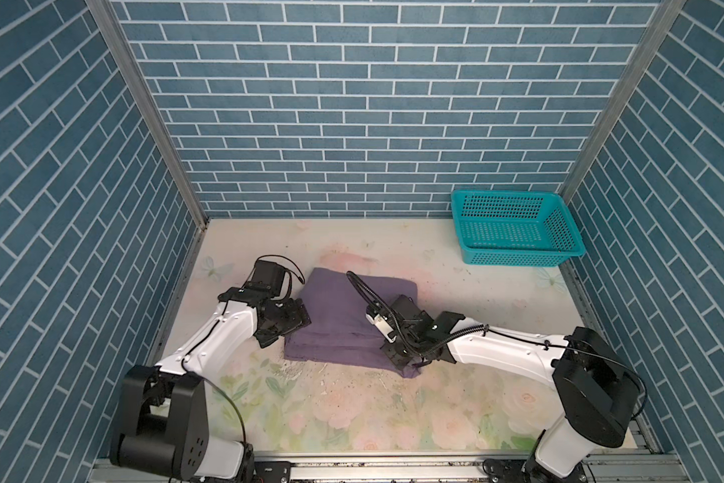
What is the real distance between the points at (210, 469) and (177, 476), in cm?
14.7
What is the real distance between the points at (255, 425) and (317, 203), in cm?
68.6
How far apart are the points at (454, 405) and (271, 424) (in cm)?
42.1
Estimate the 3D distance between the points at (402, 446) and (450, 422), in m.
0.121
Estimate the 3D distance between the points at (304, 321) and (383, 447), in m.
0.320
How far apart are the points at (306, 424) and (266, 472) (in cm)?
12.0
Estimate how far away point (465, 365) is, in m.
0.608
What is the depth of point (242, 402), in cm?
85.9
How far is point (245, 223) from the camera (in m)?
1.235
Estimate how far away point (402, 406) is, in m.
0.853
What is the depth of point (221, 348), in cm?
52.7
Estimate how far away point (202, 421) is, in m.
0.460
